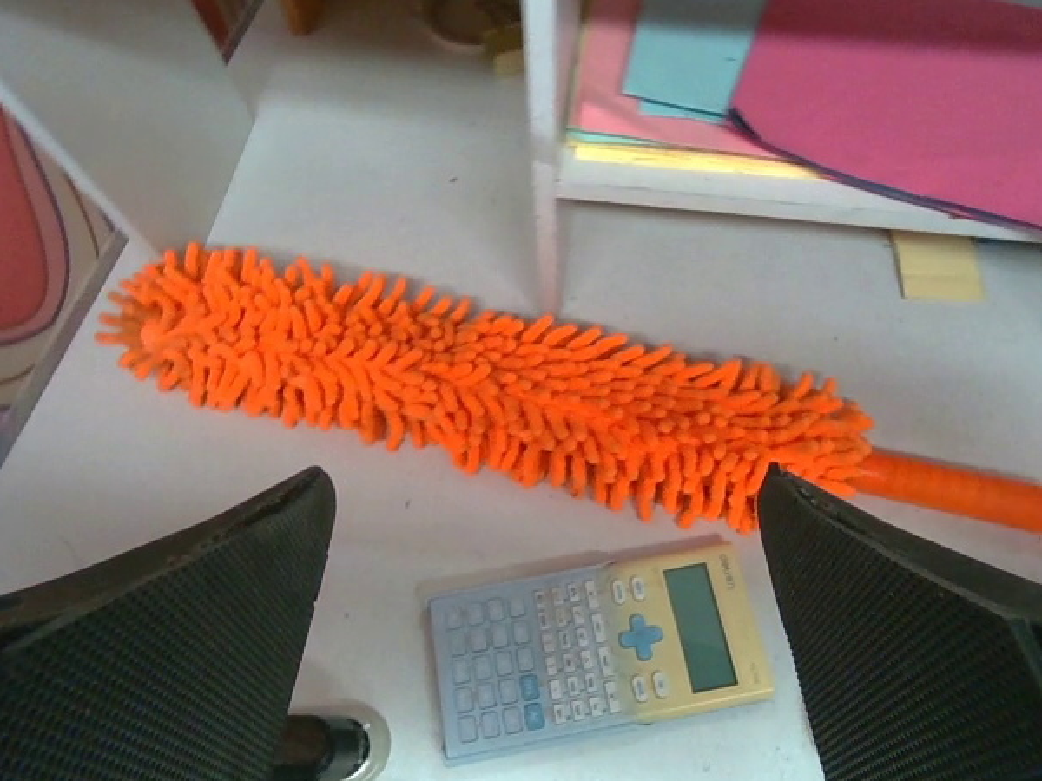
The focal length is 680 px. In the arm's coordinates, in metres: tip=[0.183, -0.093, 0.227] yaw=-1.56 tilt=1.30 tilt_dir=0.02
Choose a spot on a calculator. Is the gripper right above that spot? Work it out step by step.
Calculator: at (596, 644)
Going straight down, the gripper lands at: (554, 610)
Error right in the picture ≈ 0.021 m
Error up in the picture ≈ -0.016 m
Picture right, in the arm's axes = (cos(yaw), sin(yaw)) = (cos(-1.56), sin(-1.56)) = (0.011, -1.000)
Picture up, in the arm's axes = (-sin(yaw), cos(yaw)) = (1.000, 0.011)
Move = error right · picture right + error up · picture up = 0.021 · (0.011, -1.000) + (-0.016) · (1.000, 0.011) = (-0.016, -0.021) m
Target = tip + move = (0.183, -0.093) + (-0.016, -0.021) = (0.167, -0.114) m
Length of the move = √((-0.016)² + (-0.021)²) = 0.026 m
Lined up (within 0.02 m)? 0.026 ≥ 0.02, so no
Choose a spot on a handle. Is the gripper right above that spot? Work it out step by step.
Handle: at (980, 495)
Going straight down, the gripper lands at: (554, 610)
Error right in the picture ≈ 0.219 m
Error up in the picture ≈ 0.054 m
Picture right, in the arm's axes = (cos(yaw), sin(yaw)) = (cos(-1.56), sin(-1.56)) = (0.011, -1.000)
Picture up, in the arm's axes = (-sin(yaw), cos(yaw)) = (1.000, 0.011)
Move = error right · picture right + error up · picture up = 0.219 · (0.011, -1.000) + 0.054 · (1.000, 0.011) = (0.056, -0.218) m
Target = tip + move = (0.183, -0.093) + (0.056, -0.218) = (0.239, -0.311) m
Length of the move = √(0.056² + (-0.218)²) = 0.225 m
Lined up (within 0.02 m)? 0.225 ≥ 0.02, so no
